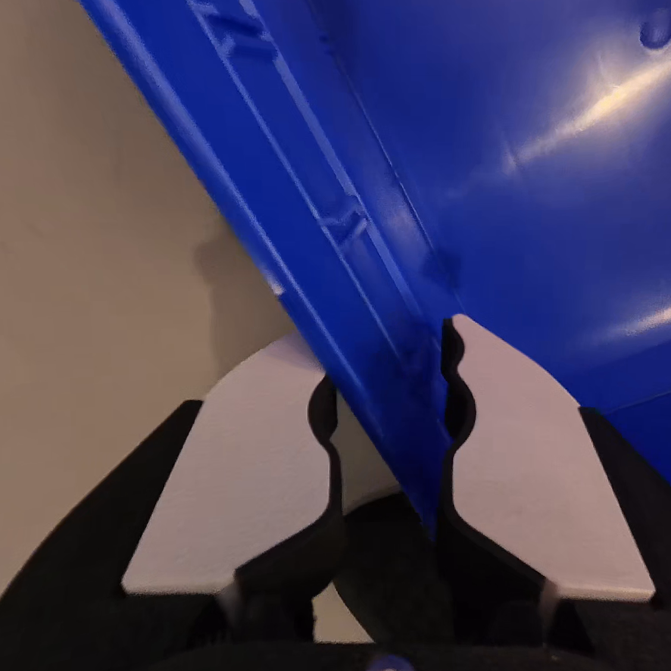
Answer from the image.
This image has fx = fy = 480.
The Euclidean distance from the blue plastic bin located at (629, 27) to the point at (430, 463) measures 14.7 centimetres.
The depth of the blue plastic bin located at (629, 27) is 14.1 centimetres.
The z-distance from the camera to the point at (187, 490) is 7.8 centimetres.
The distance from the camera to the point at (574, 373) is 19.2 centimetres.
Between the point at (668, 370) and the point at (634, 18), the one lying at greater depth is the point at (668, 370).
